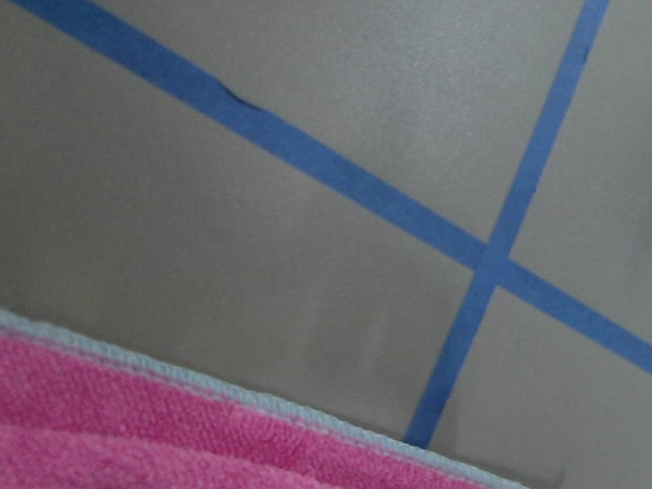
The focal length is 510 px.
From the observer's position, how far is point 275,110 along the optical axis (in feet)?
0.51

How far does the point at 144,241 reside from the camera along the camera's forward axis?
14.3 centimetres

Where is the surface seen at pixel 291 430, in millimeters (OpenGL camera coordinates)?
(-11, -57, -158)

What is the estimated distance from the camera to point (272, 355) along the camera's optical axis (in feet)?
0.52

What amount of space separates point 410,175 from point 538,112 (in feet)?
0.20

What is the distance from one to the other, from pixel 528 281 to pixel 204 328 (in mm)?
120

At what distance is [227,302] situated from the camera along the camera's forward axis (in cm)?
15.2

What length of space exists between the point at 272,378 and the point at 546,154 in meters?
0.13

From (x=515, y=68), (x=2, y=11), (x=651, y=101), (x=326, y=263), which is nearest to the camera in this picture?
(x=2, y=11)

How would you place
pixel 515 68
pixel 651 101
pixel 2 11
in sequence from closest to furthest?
pixel 2 11
pixel 515 68
pixel 651 101

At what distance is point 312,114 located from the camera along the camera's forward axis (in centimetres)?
16.0

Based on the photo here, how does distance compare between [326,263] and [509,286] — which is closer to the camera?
[326,263]

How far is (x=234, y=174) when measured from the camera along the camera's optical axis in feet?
0.50

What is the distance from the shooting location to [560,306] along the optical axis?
7.86 inches

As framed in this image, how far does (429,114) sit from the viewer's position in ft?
0.58

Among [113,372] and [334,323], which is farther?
[334,323]

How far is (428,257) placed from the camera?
0.581 feet

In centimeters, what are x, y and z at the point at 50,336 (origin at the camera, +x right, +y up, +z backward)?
(-7.2, -2.4, -13.5)

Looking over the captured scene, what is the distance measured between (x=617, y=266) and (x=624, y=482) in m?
0.09

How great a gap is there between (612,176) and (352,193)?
0.384 ft

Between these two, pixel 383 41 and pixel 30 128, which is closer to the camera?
pixel 30 128

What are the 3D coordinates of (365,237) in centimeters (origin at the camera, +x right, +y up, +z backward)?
(1.3, 0.2, -16.8)
